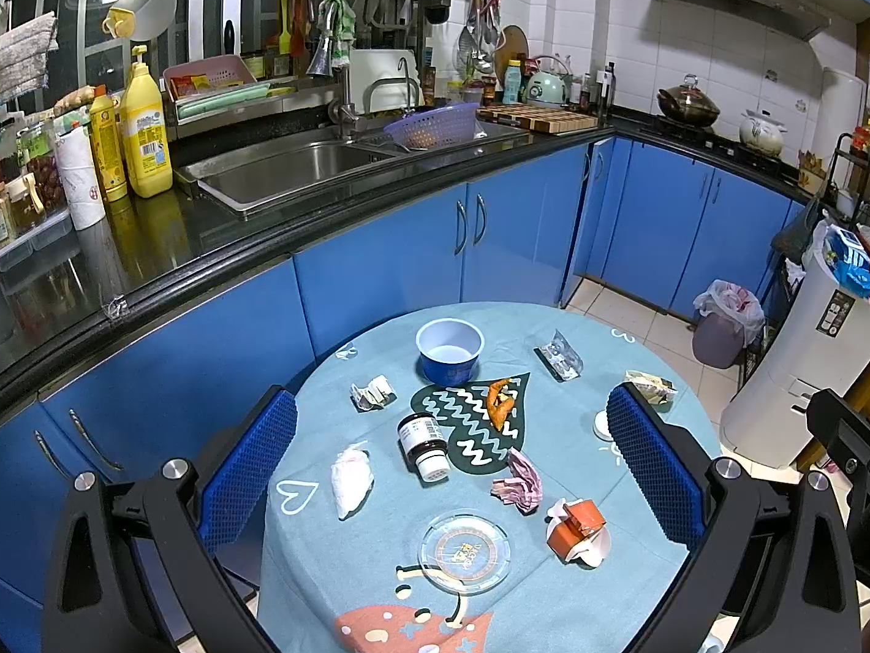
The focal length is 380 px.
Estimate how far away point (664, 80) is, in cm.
154.7
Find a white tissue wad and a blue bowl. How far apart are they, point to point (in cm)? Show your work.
White tissue wad: at (351, 477), depth ~ 32.7 cm
Blue bowl: at (450, 345), depth ~ 51.3 cm
Gap across the image ~ 14.4 cm
Depth gap = 51.3 - 32.7 = 18.6 cm
Straight-line distance = sqrt(gap across the image**2 + depth gap**2) = sqrt(14.4**2 + 18.6**2) = 23.5 cm
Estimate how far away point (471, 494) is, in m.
0.344
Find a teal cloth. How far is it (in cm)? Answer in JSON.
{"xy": [314, 566], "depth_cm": 26.0}
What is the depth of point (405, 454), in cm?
35.5
